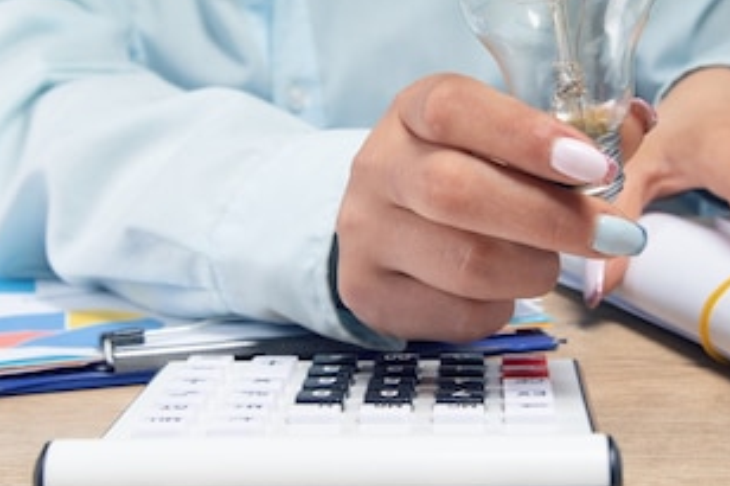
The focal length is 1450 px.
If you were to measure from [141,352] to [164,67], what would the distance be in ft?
1.61

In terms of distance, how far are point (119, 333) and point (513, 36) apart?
213 mm

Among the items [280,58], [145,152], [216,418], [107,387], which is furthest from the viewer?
[280,58]

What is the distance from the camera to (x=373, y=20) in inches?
40.6

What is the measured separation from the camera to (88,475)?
1.28 ft

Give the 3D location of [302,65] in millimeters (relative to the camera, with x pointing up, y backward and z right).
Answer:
(126, -1024, -45)

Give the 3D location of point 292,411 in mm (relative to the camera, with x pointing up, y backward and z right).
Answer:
(-52, -450, -22)

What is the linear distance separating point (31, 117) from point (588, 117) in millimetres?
396

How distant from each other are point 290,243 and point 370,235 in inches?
2.4

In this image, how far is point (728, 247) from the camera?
647mm

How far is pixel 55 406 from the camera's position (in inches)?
21.7

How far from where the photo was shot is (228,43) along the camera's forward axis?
103cm

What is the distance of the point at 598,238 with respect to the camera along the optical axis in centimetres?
44

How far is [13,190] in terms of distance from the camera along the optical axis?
2.40ft

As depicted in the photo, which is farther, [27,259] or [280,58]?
[280,58]

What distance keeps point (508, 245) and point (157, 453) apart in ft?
0.51

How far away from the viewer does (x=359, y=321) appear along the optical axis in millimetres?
561

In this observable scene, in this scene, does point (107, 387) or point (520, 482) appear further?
point (107, 387)

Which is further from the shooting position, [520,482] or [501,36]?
[501,36]

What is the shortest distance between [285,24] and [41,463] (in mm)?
665

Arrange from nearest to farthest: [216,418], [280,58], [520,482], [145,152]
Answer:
[520,482]
[216,418]
[145,152]
[280,58]

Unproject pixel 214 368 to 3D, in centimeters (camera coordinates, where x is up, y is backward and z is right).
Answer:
(-4, -51, -5)

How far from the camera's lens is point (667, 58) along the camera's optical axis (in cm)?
101
